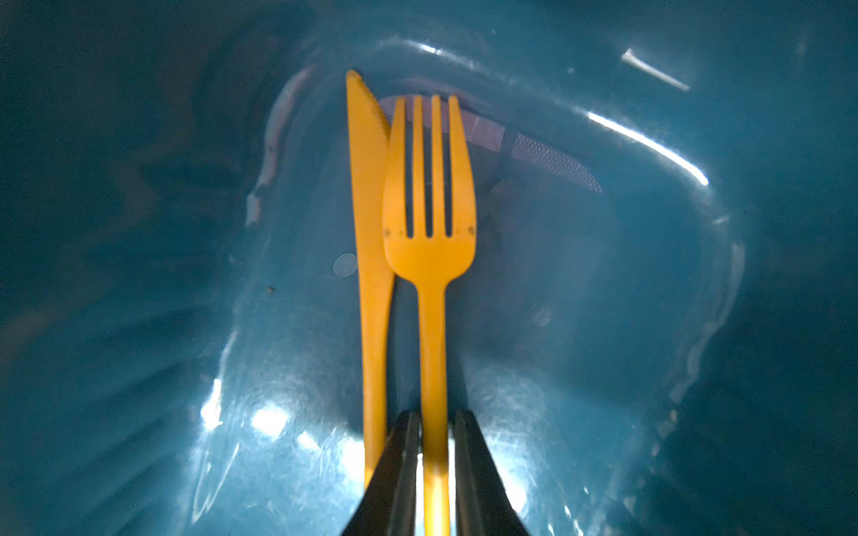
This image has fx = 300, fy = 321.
(1) lateral/vertical alignment correction for the fork
Give it in millimetres. Roughly is fine.
Solution: 1 to the left, then 53 up
(2) Tell me the along-axis distance from the gripper's tips to the fork. Give it in millimetres. Roughly is fine.
Solution: 7
